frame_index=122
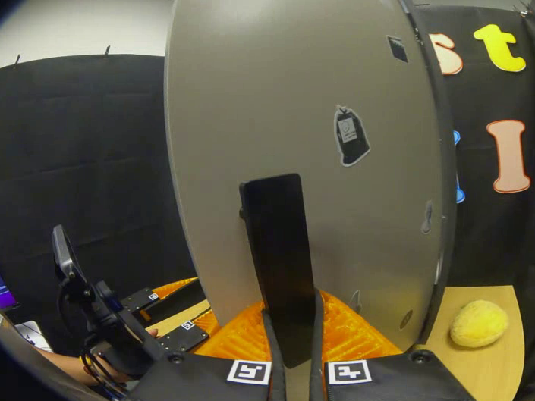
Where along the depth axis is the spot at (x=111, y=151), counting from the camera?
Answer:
About 48.6 in
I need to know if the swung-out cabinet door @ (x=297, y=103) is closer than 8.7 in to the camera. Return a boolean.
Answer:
True
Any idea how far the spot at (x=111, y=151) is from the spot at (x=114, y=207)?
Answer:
About 15.8 in
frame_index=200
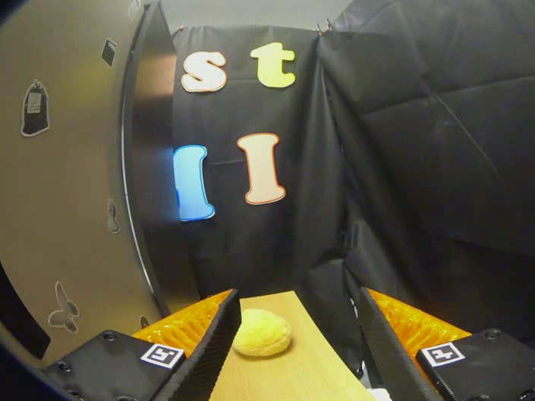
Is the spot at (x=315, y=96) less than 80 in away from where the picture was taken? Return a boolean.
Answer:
True
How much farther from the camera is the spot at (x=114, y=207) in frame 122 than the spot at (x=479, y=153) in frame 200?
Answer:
33.6 in
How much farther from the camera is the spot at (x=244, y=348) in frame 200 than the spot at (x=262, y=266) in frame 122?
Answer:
14.5 in
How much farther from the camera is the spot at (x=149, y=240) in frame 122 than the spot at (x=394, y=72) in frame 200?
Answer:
30.5 in
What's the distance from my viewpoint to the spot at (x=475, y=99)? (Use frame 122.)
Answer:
About 20.5 in
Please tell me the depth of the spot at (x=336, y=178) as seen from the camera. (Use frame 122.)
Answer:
About 6.2 in
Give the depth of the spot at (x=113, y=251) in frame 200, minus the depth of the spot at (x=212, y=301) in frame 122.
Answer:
6.0 in
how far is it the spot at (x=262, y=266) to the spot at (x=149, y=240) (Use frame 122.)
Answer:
About 53.2 in
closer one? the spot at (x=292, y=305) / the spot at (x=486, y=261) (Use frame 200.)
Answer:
The spot at (x=486, y=261)
